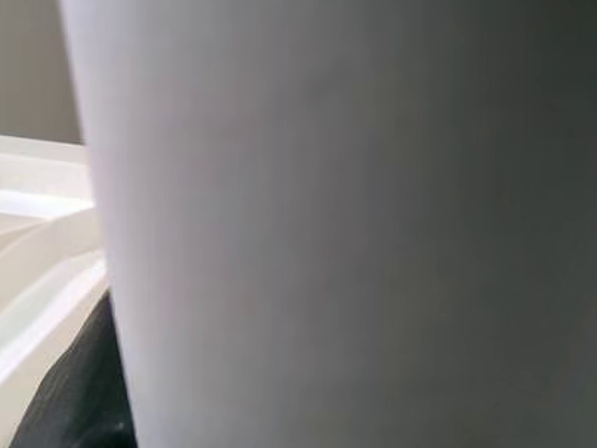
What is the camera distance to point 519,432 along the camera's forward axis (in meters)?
0.06

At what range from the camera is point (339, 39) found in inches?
1.68

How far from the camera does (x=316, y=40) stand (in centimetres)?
4.3

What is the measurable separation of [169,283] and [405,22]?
0.102 ft

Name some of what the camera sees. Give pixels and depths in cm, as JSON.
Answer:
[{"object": "held leg", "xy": [377, 169], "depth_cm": 4.6}]

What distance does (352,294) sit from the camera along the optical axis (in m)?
0.05

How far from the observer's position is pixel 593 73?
0.04 meters

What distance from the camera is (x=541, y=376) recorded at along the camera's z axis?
0.05 m

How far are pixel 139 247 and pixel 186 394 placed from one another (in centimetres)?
1.5

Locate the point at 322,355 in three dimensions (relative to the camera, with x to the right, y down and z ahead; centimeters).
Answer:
(0.2, 1.1, 5.2)

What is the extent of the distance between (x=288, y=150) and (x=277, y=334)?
0.054 ft

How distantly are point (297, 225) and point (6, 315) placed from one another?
0.31m

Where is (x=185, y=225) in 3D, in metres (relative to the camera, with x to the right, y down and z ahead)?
(-0.010, 0.000, 0.052)

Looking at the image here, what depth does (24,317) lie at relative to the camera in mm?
309

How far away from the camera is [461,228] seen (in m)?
0.05
